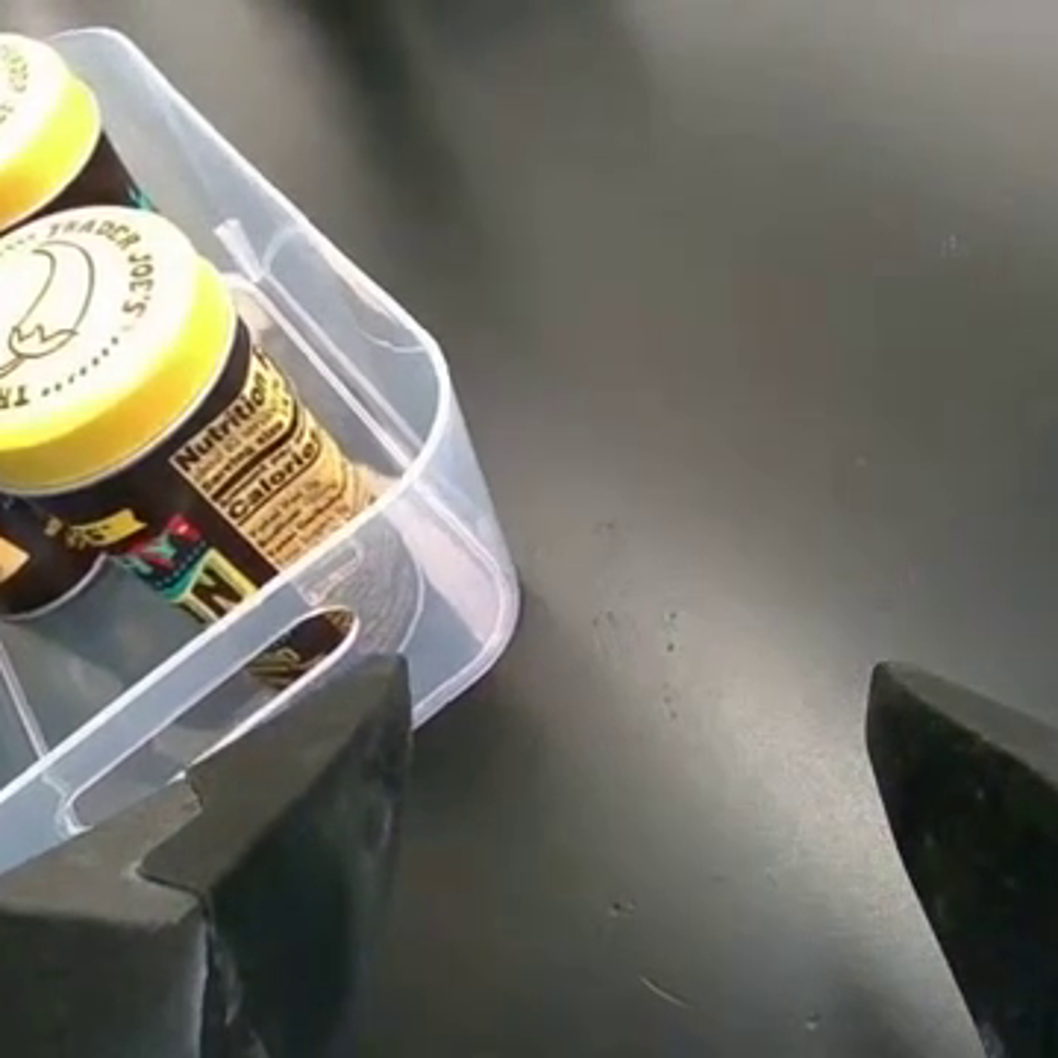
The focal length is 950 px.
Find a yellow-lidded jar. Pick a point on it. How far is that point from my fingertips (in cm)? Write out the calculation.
Where the fingertips would meet: pixel (649, 697), depth ≈ 10.9 cm
Yellow-lidded jar: pixel (104, 395), depth ≈ 13.8 cm
Ahead = object depth - fingertip depth = 13.8 - 10.9 = 2.9 cm
Right of the fingertips ≈ -7.7 cm
Down from the fingertips ≈ -3.9 cm
Total distance = √(ahead² + right² + down²) = √(2.9² + (-7.7)² + (-3.9)²) = 9.1 cm
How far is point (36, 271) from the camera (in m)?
0.150
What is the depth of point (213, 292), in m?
0.152
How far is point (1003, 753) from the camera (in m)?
0.080
